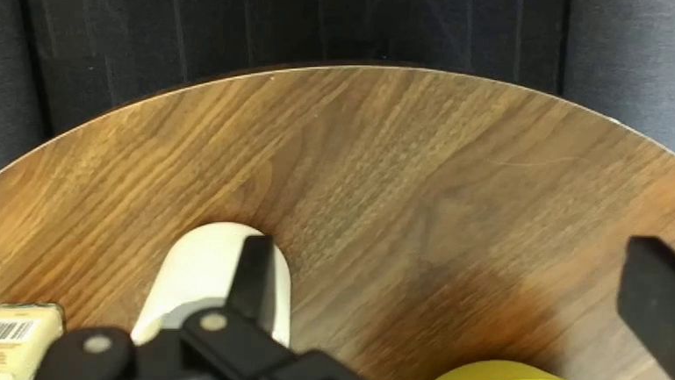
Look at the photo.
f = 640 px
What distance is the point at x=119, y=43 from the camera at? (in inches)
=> 52.2 inches or so.
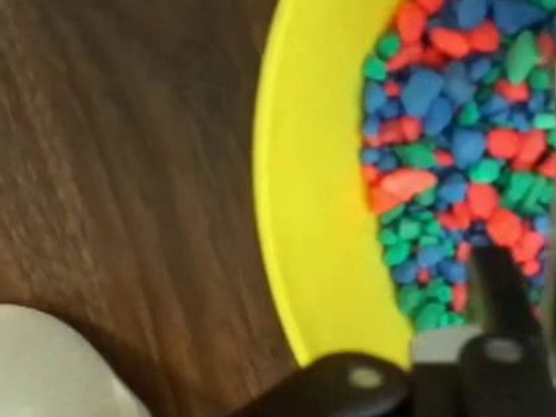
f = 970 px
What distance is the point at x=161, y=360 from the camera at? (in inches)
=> 11.3 inches or so.
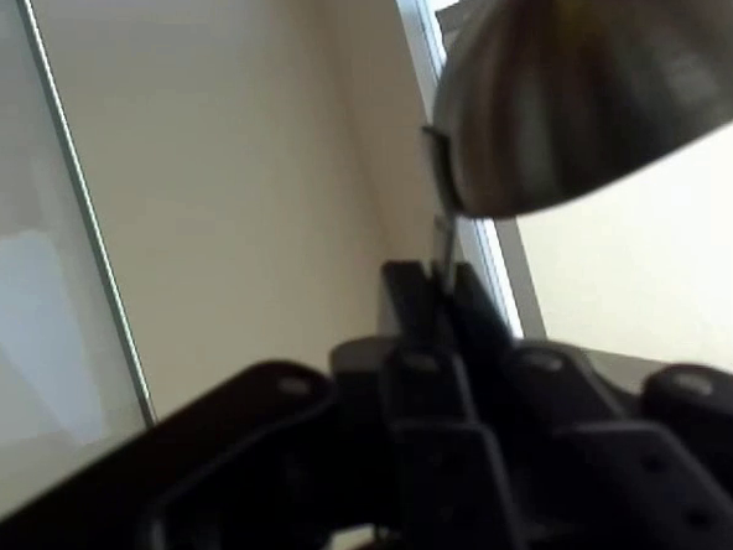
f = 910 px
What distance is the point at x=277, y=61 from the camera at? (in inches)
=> 70.6 inches or so.
